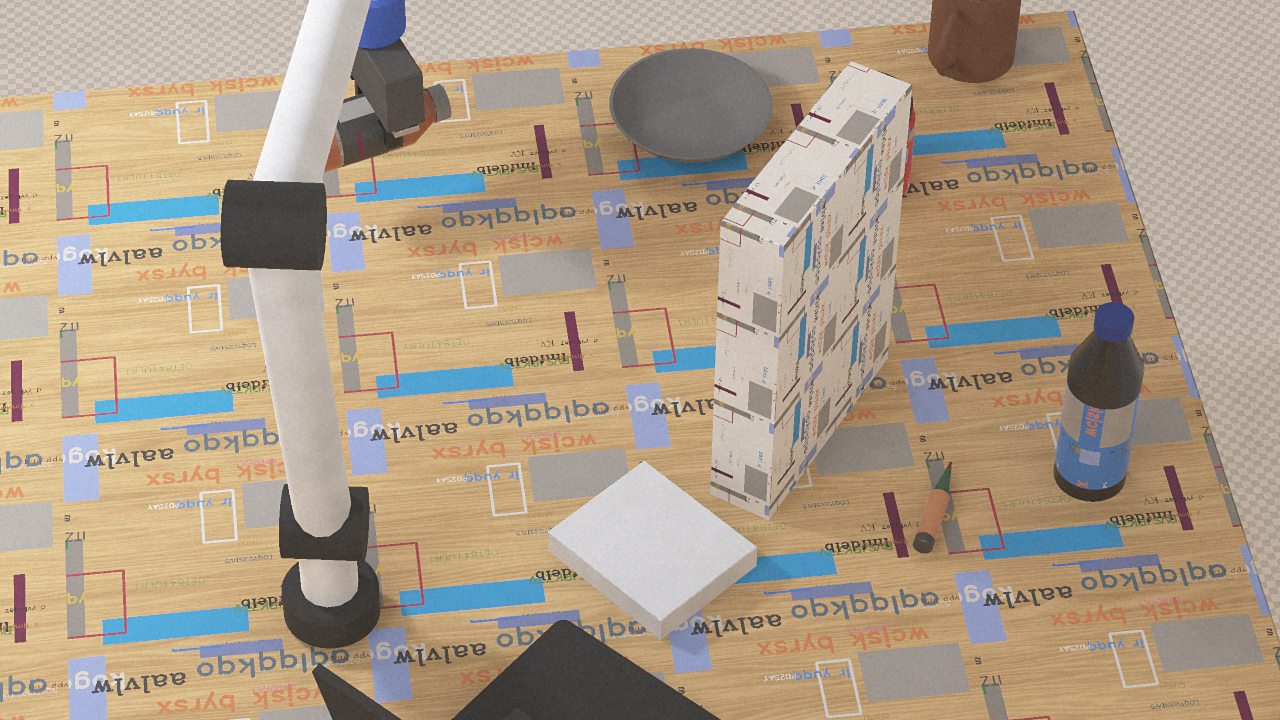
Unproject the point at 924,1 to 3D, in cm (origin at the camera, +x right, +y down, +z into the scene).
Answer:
(34.7, -43.7, 425.0)

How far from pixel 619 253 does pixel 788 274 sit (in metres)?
0.41

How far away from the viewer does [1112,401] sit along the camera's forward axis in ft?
8.82

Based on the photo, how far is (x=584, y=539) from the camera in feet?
8.90

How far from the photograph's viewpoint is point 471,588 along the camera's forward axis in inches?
106.68

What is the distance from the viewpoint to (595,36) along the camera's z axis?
4.20 metres

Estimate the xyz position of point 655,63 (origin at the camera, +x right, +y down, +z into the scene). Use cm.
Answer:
(1.4, -26.3, 309.0)

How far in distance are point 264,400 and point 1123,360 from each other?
69.8 cm

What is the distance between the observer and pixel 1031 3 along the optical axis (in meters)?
4.25

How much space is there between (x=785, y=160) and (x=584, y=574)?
36.8 centimetres

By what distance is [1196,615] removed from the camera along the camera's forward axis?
8.854 feet

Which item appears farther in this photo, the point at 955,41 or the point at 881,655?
the point at 955,41

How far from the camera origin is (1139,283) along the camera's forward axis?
2943 millimetres

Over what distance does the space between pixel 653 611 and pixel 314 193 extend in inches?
22.43

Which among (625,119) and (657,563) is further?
(625,119)

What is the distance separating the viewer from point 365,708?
2.38 m

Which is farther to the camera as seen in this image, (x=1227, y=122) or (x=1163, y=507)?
(x=1227, y=122)
